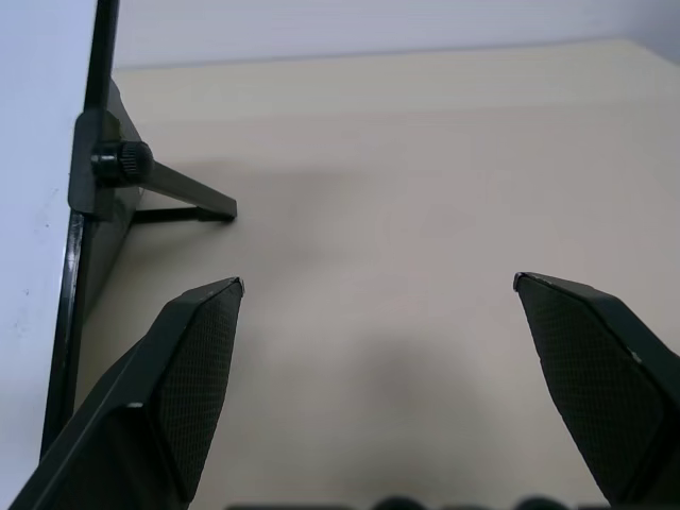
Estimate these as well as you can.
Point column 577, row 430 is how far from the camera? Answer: I'd estimate 76 mm.
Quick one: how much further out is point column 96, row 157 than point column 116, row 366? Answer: Around 61 mm deeper.
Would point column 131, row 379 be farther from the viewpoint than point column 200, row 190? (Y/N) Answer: N
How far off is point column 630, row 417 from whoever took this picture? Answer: The camera is 65 mm from point column 630, row 417.
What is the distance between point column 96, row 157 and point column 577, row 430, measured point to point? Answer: That's roughly 141 mm.
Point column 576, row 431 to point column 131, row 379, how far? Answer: Around 78 mm, point to point.
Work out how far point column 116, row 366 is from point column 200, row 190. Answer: Roughly 128 mm in a straight line.
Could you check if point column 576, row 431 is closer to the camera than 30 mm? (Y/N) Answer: N
